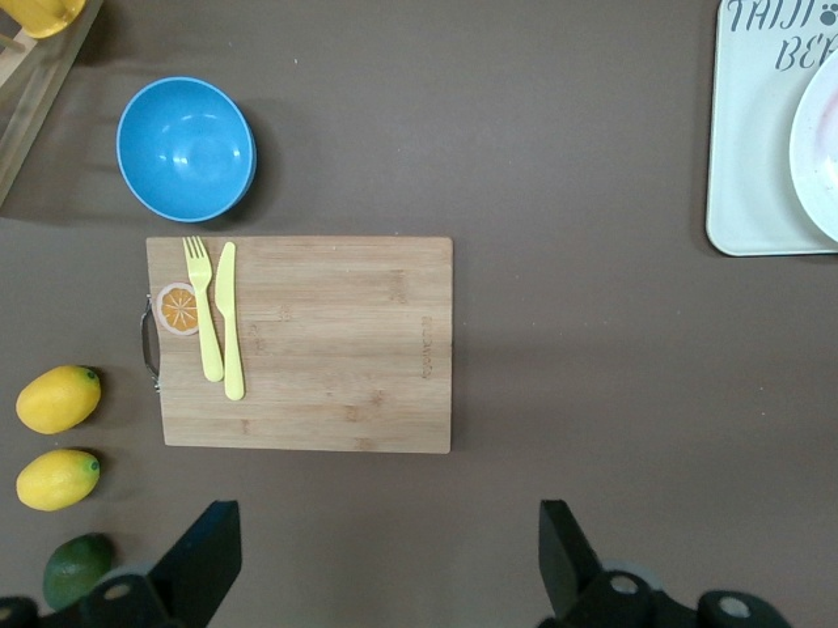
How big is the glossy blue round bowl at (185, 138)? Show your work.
Physical span ≈ 13.1 cm
Edge pixels: (127, 183), (241, 115)
Apparent span = √((241 - 127)² + (183 - 115)²) = 133 px
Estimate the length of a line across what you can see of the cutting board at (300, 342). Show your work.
Physical span ≈ 32.3 cm
Edge pixels: (160, 341), (450, 345)
Apparent span = √((450 - 160)² + (345 - 341)²) = 290 px
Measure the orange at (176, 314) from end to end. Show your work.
Physical span ≈ 5.7 cm
Edge pixels: (176, 283), (176, 334)
Apparent span = 334 - 283 = 51 px
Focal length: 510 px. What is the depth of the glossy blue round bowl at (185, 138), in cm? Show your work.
Depth = focal length · physical span / apparent span = 510 · 13.1 / 133 = 50.2 cm
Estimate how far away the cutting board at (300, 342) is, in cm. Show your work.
Depth = focal length · physical span / apparent span = 510 · 32.3 / 290 = 56.8 cm
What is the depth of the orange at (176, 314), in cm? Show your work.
Depth = focal length · physical span / apparent span = 510 · 5.7 / 51 = 57.0 cm
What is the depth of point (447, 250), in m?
0.530
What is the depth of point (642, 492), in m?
0.577
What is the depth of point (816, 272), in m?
0.528
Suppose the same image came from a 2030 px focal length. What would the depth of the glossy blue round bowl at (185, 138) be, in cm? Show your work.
Depth = focal length · physical span / apparent span = 2030 · 13.1 / 133 = 199.9 cm
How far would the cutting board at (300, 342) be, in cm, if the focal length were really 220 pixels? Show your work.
Depth = focal length · physical span / apparent span = 220 · 32.3 / 290 = 24.5 cm
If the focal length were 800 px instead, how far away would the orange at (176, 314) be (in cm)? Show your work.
Depth = focal length · physical span / apparent span = 800 · 5.7 / 51 = 89.4 cm
